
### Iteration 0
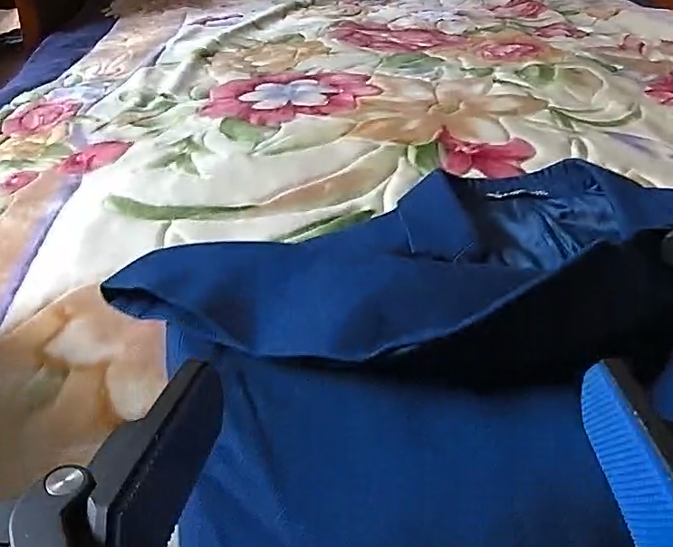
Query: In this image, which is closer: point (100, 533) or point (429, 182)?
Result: Point (100, 533) is closest.

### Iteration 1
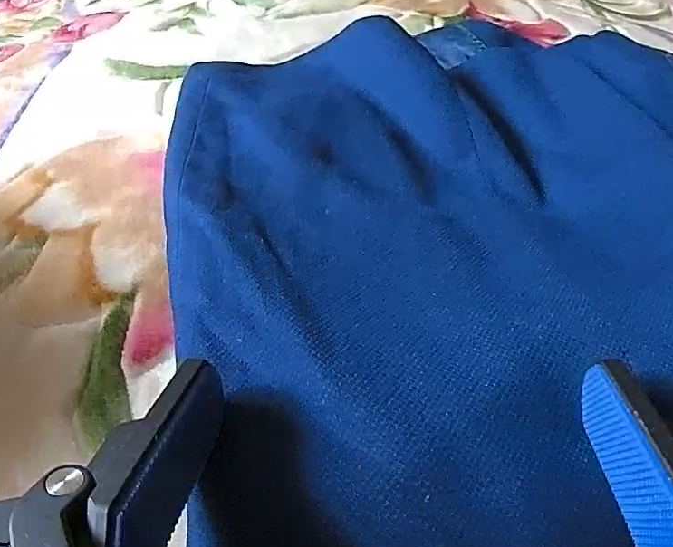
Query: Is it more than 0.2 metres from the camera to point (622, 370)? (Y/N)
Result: N

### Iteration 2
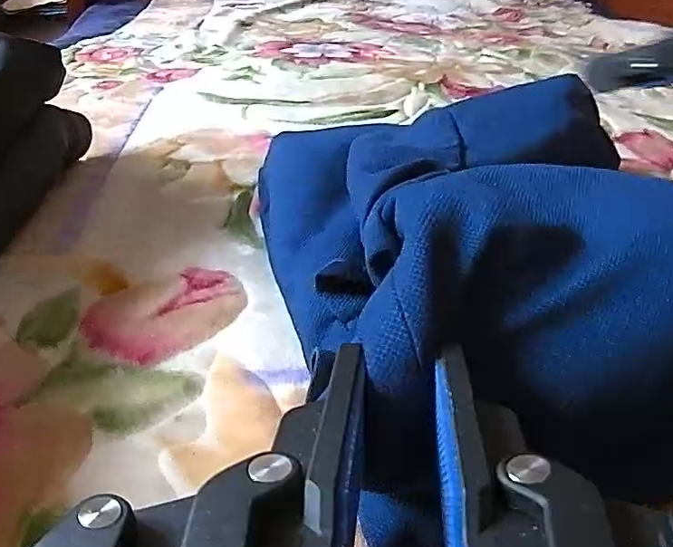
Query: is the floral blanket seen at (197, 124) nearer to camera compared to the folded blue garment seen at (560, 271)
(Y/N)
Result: N
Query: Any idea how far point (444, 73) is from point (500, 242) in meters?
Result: 0.563 metres or so.
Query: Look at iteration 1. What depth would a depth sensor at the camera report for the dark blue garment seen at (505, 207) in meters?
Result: Its depth is about 0.173 metres.
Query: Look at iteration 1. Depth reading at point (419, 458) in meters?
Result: It's roughly 0.104 metres from the lens.
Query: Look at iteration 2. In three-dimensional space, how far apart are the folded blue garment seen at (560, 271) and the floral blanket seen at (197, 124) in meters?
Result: roughly 0.384 metres
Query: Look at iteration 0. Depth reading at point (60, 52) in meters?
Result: 0.798 metres, roughly.
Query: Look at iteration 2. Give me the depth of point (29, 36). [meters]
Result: It's about 1.015 metres away.
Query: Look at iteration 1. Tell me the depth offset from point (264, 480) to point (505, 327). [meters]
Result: 0.024 metres farther.
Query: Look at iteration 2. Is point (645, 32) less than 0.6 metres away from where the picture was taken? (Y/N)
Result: N
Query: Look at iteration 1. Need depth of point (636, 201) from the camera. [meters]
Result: About 0.164 metres.
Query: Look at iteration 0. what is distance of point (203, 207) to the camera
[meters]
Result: I'd estimate 0.382 metres.
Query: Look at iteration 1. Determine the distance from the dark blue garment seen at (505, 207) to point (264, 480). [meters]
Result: Best guess: 0.115 metres.
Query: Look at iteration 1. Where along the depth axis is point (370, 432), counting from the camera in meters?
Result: Looks like 0.108 metres.
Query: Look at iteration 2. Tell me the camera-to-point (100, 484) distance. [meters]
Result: About 0.155 metres.
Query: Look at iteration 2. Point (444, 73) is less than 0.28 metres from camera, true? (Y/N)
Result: N
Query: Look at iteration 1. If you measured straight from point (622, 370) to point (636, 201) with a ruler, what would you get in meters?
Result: Around 0.089 metres.
